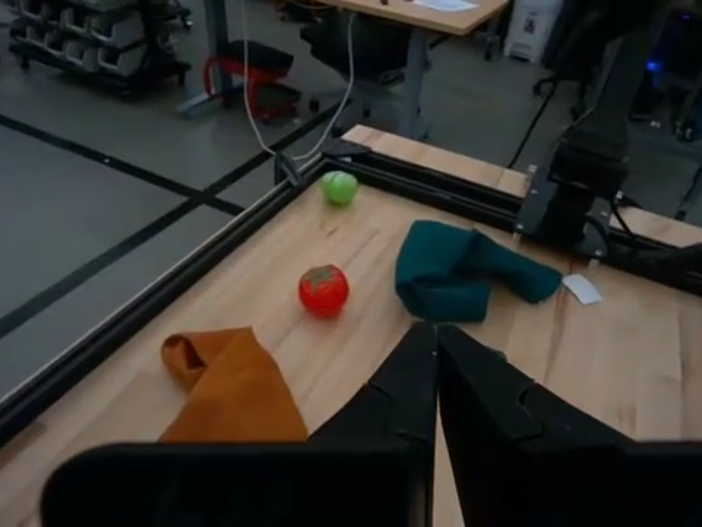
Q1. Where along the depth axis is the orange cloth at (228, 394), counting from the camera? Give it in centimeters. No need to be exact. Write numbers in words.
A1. Thirty-nine centimetres

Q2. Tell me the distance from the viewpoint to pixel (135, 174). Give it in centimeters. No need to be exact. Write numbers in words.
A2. Two hundred forty-one centimetres

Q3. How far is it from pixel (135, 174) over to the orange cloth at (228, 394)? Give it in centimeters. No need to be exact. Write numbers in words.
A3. Two hundred thirty centimetres

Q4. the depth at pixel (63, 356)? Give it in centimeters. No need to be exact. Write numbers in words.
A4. Forty-five centimetres

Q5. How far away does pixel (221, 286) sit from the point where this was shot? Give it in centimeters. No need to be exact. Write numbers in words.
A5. Fifty-six centimetres

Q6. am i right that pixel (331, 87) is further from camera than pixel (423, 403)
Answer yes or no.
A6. Yes

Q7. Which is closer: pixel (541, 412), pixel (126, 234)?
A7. Pixel (541, 412)

